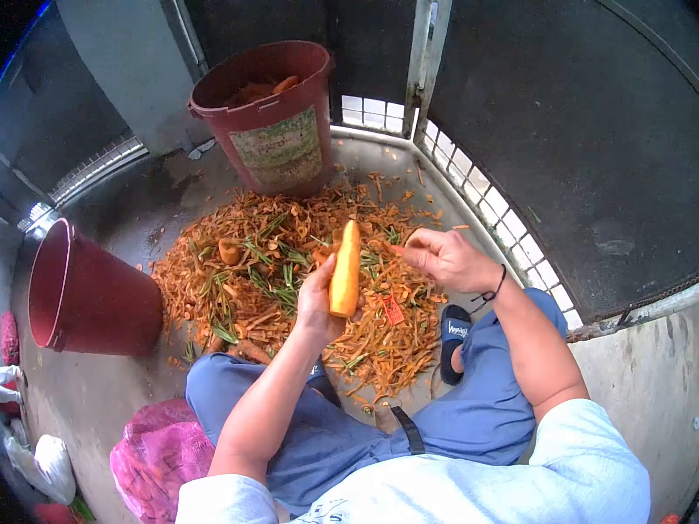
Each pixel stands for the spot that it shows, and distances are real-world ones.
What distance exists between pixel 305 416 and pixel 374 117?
109.1 cm

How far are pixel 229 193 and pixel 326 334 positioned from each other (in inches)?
37.71

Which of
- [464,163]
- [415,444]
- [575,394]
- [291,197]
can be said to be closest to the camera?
[575,394]

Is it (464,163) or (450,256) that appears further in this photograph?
(464,163)

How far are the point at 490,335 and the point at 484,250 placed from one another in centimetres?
59.9

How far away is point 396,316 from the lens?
2.623ft

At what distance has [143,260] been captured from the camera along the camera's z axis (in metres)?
0.981

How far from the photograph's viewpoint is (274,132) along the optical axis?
652mm

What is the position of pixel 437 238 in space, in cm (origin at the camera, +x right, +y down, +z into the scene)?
(11.2, -3.1, 33.1)

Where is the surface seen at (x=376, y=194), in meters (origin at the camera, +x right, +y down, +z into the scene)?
(0.105, -0.263, 1.027)

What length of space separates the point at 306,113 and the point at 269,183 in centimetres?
30.3

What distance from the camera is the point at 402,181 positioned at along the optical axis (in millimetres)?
1052

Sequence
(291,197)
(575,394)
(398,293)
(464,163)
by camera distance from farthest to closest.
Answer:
(464,163) → (291,197) → (398,293) → (575,394)

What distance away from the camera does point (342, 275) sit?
1.255 feet

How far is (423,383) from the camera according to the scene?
0.781 metres

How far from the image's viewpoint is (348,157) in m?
1.112

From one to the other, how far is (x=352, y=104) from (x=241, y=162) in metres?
0.562

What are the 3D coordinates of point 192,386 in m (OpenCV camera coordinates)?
(-0.268, 0.206, 0.361)

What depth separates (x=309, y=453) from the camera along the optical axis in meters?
0.360

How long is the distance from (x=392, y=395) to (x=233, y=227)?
758mm

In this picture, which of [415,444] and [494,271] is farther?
[415,444]

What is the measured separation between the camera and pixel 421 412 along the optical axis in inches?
17.62

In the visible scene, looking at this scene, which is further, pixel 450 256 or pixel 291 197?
pixel 291 197
